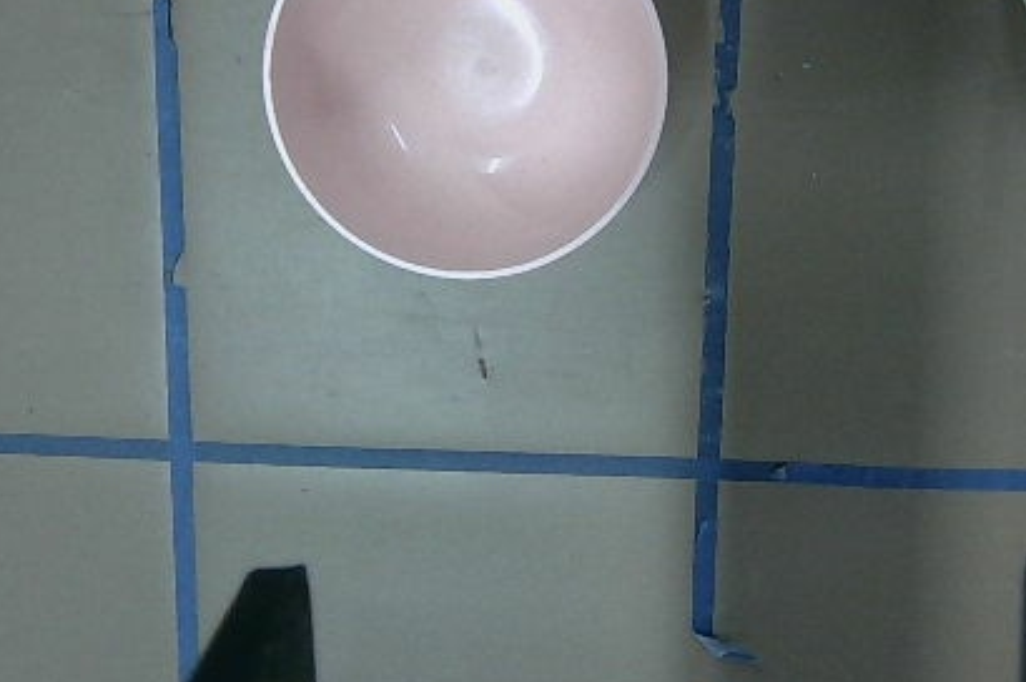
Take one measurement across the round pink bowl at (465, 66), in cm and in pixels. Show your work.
Physical size ≈ 14.8 cm
Edge pixels: (264, 76), (666, 76)
Apparent size = 666 - 264 = 402 px
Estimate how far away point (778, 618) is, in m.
0.533
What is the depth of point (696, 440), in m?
0.519
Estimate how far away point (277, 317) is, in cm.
51.7
